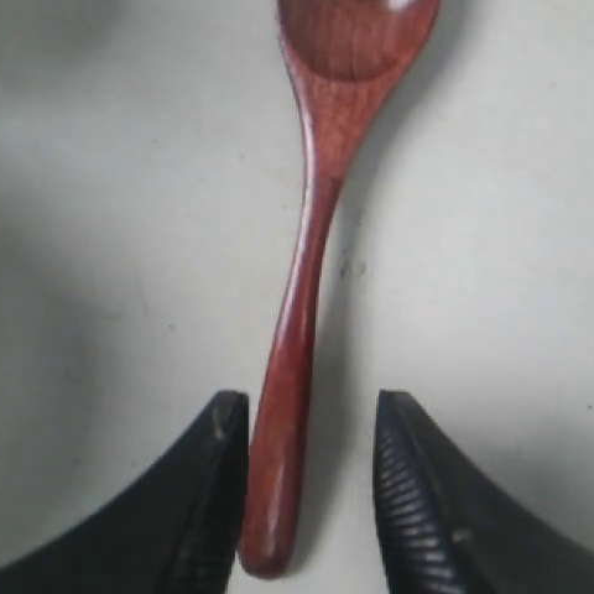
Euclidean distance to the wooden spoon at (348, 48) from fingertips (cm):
8.7
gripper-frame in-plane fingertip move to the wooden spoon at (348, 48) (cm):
right: 0.8, then up: 7.1
